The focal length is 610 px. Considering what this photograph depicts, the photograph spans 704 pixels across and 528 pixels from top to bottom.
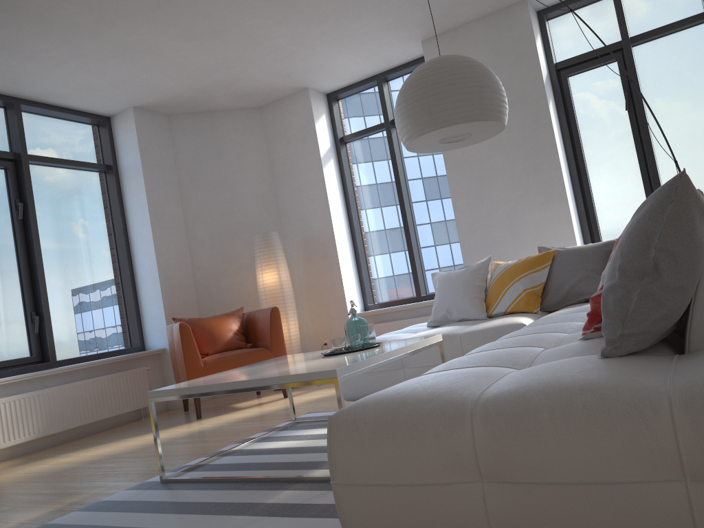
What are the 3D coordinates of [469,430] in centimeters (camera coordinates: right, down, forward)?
(27, 38, 139)

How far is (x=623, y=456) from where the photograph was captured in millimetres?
1222

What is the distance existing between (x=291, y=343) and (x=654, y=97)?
391cm

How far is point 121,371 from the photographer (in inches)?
218

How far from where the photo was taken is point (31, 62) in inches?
189

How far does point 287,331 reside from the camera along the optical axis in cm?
596

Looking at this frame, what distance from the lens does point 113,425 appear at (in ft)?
17.5

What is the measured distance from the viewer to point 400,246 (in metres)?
6.39

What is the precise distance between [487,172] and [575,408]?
4.35 m

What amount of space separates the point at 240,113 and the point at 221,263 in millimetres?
1650

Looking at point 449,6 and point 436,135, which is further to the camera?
point 449,6

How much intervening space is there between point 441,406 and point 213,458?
81.6 inches

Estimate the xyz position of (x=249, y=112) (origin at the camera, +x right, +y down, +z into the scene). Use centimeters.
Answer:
(-111, -165, 665)

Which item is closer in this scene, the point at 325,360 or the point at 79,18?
the point at 325,360

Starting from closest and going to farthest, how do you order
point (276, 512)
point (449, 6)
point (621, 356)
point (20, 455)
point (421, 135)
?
point (621, 356) < point (276, 512) < point (421, 135) < point (20, 455) < point (449, 6)

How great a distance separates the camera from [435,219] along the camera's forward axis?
6184 mm

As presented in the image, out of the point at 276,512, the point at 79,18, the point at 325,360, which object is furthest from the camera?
the point at 79,18

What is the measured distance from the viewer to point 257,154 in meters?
6.61

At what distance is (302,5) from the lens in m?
4.65

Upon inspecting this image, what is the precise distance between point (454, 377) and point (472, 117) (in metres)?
1.71

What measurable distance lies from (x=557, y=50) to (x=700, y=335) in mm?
4577

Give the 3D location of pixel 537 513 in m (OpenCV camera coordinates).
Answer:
(0.40, 0.54, 1.31)

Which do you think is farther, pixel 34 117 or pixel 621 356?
pixel 34 117
